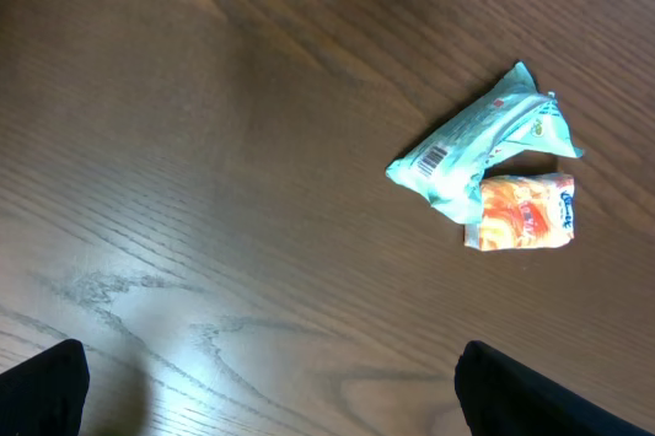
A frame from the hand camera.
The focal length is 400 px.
Which side of centre, left or right, is the only one the green packet @ <511, 123> is absent from?
Answer: left
Once the picture is rotated 180 degrees, which would have the larger top-origin y pixel value, the orange packet @ <529, 202> or the green packet @ <511, 123>?
Answer: the green packet
Does the striped barcode appear somewhere other than left of the photo's centre?
Answer: yes
